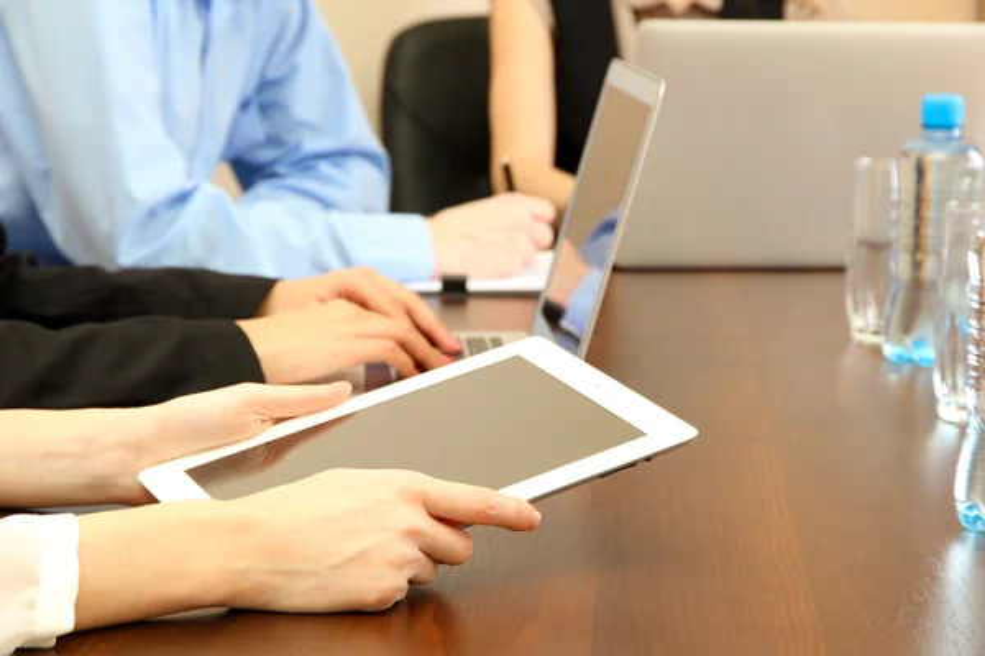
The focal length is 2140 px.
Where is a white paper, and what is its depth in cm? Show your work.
Position in the image: (499, 284)
Endpoints: (409, 289), (549, 273)
Apparent size = √((549 - 409)² + (289 - 273)²) = 141 px
Real size ≈ 12.9 cm
Depth = focal length · real size / apparent size = 2140 · 12.9 / 141 = 195.8 cm
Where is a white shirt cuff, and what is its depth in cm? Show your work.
Position in the image: (56, 581)
Endpoints: (48, 646), (63, 515)
Apparent size = √((63 - 48)² + (646 - 515)²) = 132 px
Real size ≈ 7.4 cm
Depth = focal length · real size / apparent size = 2140 · 7.4 / 132 = 120.0 cm
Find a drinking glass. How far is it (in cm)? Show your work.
Position in the image: (870, 248)
Endpoints: (864, 343), (879, 158)
Apparent size = √((879 - 864)² + (343 - 158)²) = 186 px
Real size ≈ 15.5 cm
Depth = focal length · real size / apparent size = 2140 · 15.5 / 186 = 178.3 cm
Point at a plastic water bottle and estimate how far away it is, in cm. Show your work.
Position in the image: (923, 228)
Endpoints: (903, 359), (943, 94)
Apparent size = √((943 - 903)² + (359 - 94)²) = 268 px
Real size ≈ 21.5 cm
Depth = focal length · real size / apparent size = 2140 · 21.5 / 268 = 171.7 cm
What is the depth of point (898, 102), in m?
1.945
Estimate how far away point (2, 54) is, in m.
2.006
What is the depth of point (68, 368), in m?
1.531
